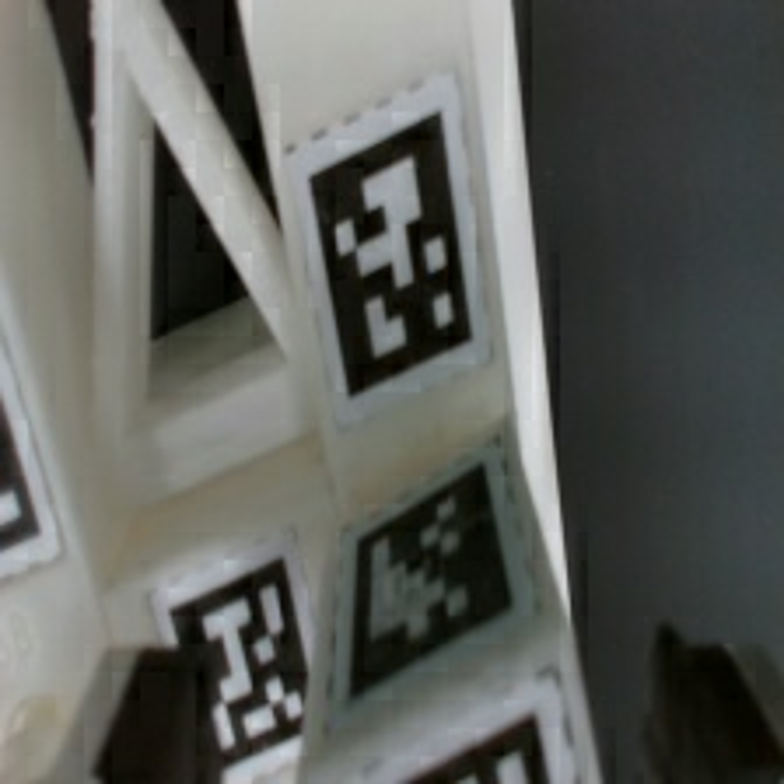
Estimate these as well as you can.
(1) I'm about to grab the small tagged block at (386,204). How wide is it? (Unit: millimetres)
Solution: 26
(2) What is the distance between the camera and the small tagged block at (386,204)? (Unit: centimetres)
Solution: 8.4
